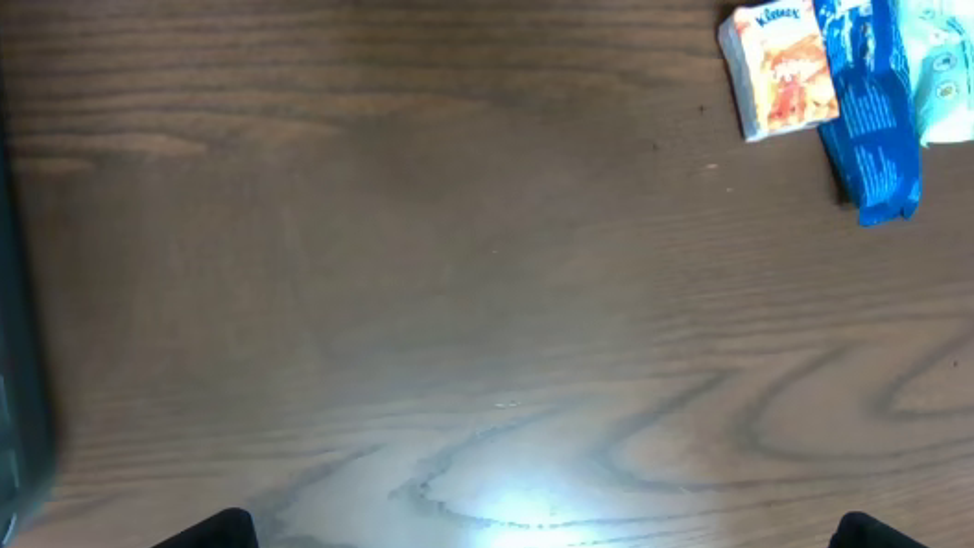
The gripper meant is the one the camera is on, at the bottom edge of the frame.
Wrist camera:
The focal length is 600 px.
Operator: In your own frame, how far and which ways do you need to move to touch the blue packet @ column 869, row 139 in centimetres? Return JSON. Positive means right and up and forward.
Robot: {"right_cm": 20.3, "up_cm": 1.9, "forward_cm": 31.0}
Operator: In your own frame, how far and which ways do you need to move to touch the pale green packet @ column 960, row 37 in centimetres? Return JSON. Use signs: + is right and up and forward.
Robot: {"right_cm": 26.5, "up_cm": 7.5, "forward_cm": 34.6}
